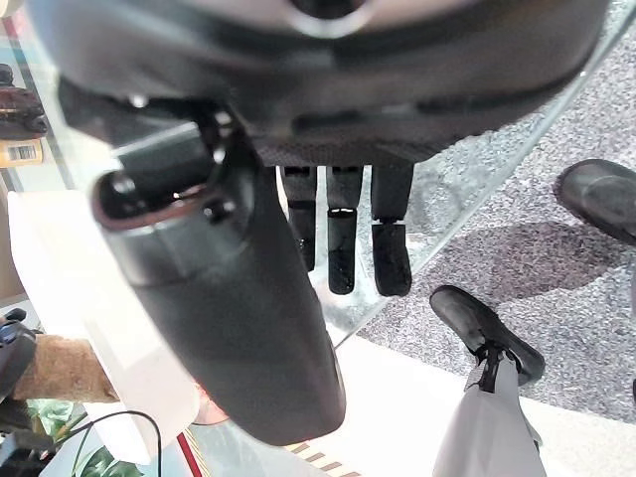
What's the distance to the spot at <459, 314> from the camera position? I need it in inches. 21.1 in
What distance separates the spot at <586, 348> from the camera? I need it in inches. 18.6 in
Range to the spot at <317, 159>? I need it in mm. 78 mm
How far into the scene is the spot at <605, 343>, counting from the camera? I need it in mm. 459 mm
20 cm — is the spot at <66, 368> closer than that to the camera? nope
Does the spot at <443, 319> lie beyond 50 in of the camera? nope
